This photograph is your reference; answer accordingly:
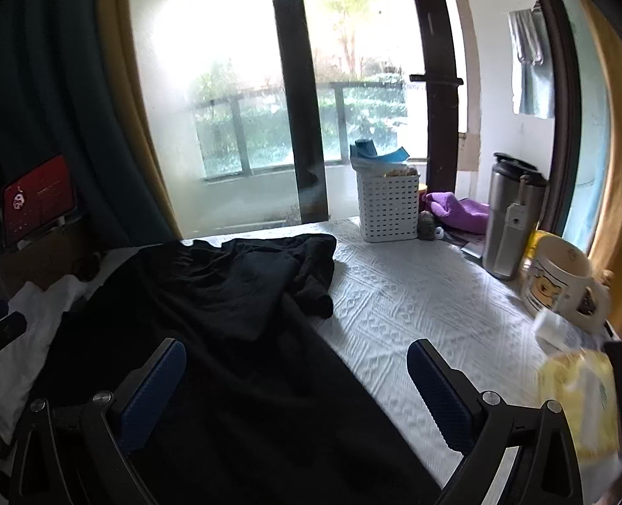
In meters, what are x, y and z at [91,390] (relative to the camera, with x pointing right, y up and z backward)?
(-0.270, -0.167, -0.208)

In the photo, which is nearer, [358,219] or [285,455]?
[285,455]

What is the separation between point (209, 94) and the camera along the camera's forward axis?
18.24 inches

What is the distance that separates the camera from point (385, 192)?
405 mm

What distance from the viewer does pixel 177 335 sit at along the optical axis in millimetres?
282

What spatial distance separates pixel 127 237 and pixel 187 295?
0.34 meters

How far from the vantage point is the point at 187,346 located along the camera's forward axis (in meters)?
0.27

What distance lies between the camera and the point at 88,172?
0.41 metres

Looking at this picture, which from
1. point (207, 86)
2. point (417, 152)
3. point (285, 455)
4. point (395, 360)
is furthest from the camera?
point (417, 152)

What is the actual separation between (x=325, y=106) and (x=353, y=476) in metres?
0.59

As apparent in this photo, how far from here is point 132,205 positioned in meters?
0.48

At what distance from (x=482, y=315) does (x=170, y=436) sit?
367 mm

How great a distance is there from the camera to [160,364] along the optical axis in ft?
0.27

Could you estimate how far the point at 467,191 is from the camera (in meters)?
1.95

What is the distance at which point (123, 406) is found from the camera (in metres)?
0.06

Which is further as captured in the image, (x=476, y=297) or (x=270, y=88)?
(x=270, y=88)

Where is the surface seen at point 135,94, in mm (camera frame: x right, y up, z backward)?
(-310, 293, -339)

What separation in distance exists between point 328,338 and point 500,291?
9.83 inches

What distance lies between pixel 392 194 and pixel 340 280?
165 millimetres

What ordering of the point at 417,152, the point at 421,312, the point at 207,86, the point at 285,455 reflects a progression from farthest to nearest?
the point at 417,152
the point at 207,86
the point at 421,312
the point at 285,455

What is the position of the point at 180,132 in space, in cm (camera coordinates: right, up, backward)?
(-28.4, 27.0, -49.4)

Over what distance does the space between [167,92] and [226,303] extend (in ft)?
1.54

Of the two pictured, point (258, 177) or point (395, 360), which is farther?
point (258, 177)
